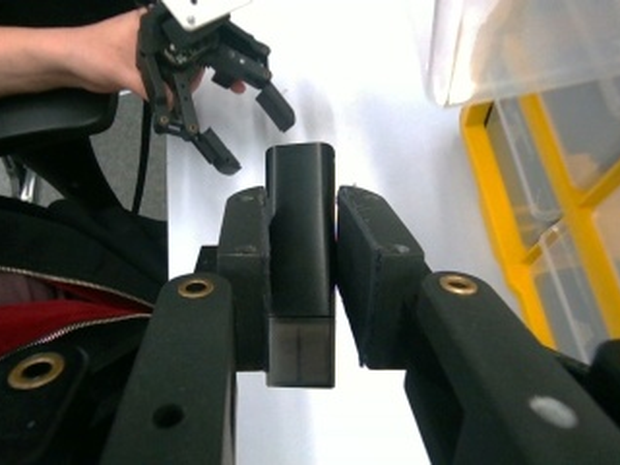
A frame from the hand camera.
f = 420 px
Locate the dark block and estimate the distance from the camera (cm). (301, 262), 9.0 cm
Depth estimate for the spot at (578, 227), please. 22.6 cm
